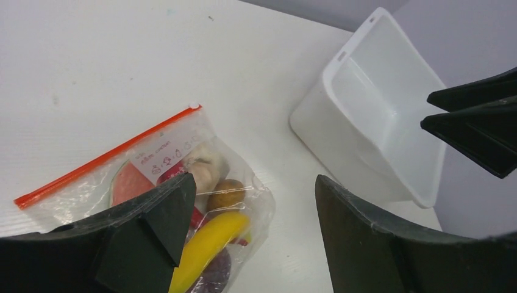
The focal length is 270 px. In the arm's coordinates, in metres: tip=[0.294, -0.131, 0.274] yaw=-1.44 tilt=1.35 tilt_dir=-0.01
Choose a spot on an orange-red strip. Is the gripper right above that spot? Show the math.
Orange-red strip: pixel (25, 201)
Spot straight below the gripper: (159, 229)
Offset right in the picture ≈ -0.150 m
Offset up in the picture ≈ 0.020 m
Picture right, in the arm's axes = (cos(yaw), sin(yaw)) = (cos(-1.44), sin(-1.44)) = (0.130, -0.991)
Picture up, in the arm's axes = (-sin(yaw), cos(yaw)) = (0.991, 0.130)
Move = offset right * picture right + offset up * picture up = -0.150 * (0.130, -0.991) + 0.020 * (0.991, 0.130) = (0.000, 0.151) m
Target = tip + move = (0.294, -0.131) + (0.000, 0.151) = (0.294, 0.020) m
Distance to move = sqrt(0.000^2 + 0.151^2) = 0.151 m
Lined up (within 0.02 m)? 0.151 >= 0.02, so no
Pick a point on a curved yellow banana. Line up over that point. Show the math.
Curved yellow banana: pixel (228, 224)
Spot straight below the gripper: (159, 229)
Offset right in the picture ≈ 0.071 m
Offset up in the picture ≈ 0.006 m
Picture right, in the arm's axes = (cos(yaw), sin(yaw)) = (cos(-1.44), sin(-1.44)) = (0.130, -0.991)
Picture up, in the arm's axes = (-sin(yaw), cos(yaw)) = (0.991, 0.130)
Move = offset right * picture right + offset up * picture up = 0.071 * (0.130, -0.991) + 0.006 * (0.991, 0.130) = (0.015, -0.070) m
Target = tip + move = (0.294, -0.131) + (0.015, -0.070) = (0.309, -0.201) m
Distance to move = sqrt(0.015^2 + (-0.070)^2) = 0.072 m
Lined up to begin with (within 0.02 m)? 0.072 >= 0.02, so no
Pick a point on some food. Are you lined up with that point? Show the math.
Food: pixel (227, 198)
Spot straight below the gripper: (159, 229)
Offset right in the picture ≈ 0.073 m
Offset up in the picture ≈ 0.043 m
Picture right, in the arm's axes = (cos(yaw), sin(yaw)) = (cos(-1.44), sin(-1.44)) = (0.130, -0.991)
Picture up, in the arm's axes = (-sin(yaw), cos(yaw)) = (0.991, 0.130)
Move = offset right * picture right + offset up * picture up = 0.073 * (0.130, -0.991) + 0.043 * (0.991, 0.130) = (0.052, -0.067) m
Target = tip + move = (0.294, -0.131) + (0.052, -0.067) = (0.346, -0.198) m
Distance to move = sqrt(0.052^2 + (-0.067)^2) = 0.085 m
Lined up (within 0.02 m)? 0.085 >= 0.02, so no
